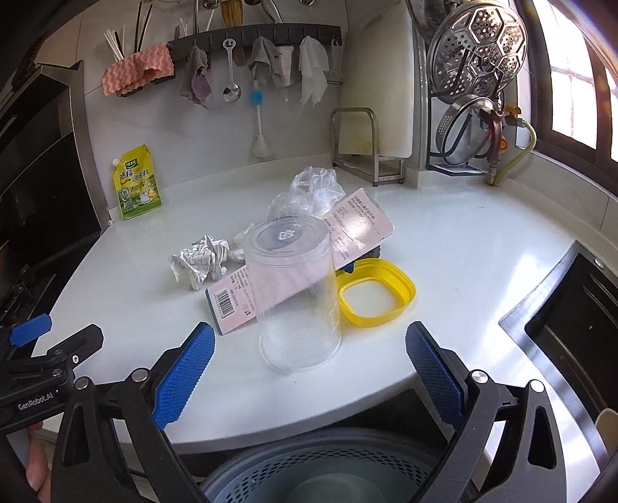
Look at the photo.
What distance is there between the spot at x=229, y=334 and the counter at x=462, y=247? 0.299 meters
What's the depth of the counter at x=462, y=247 in this frame? 0.273 meters
What distance is the spot at x=476, y=116 from the camera at? 0.299 meters
Could you check which is nearer to the camera, the spot at x=438, y=291 or the spot at x=384, y=404? the spot at x=384, y=404
How much more distant from the viewpoint is the spot at x=330, y=191 than the spot at x=229, y=334? 0.084 meters
In this picture, how far from the camera is the spot at x=299, y=369? 0.162 meters
Say the depth of the spot at x=511, y=250. 0.257 meters
